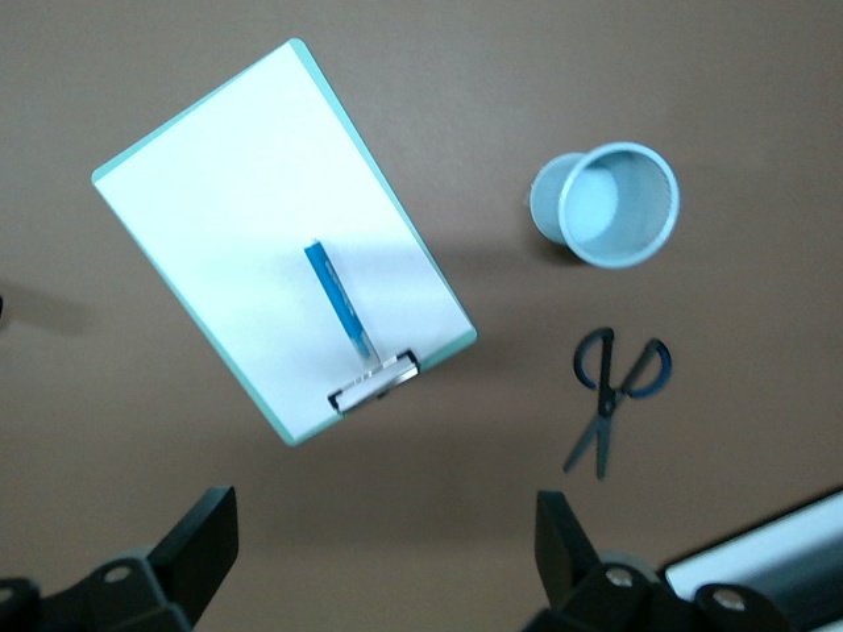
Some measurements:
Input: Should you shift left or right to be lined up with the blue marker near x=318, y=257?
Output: Hmm, left.
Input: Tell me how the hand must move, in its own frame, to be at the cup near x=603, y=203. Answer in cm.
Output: Move 17.7 cm right, 12.9 cm up and 31.4 cm forward.
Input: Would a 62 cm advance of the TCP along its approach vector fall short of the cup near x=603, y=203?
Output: No.
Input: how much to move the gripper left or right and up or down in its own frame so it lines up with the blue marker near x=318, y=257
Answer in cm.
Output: You'd move 8.2 cm left and 8.0 cm up.
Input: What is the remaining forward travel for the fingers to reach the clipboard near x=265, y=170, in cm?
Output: Close to 30.6 cm.
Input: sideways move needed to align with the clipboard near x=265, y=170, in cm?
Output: Estimate: 12.7 cm left.
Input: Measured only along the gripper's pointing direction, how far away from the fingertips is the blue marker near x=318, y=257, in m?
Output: Something like 0.304 m.
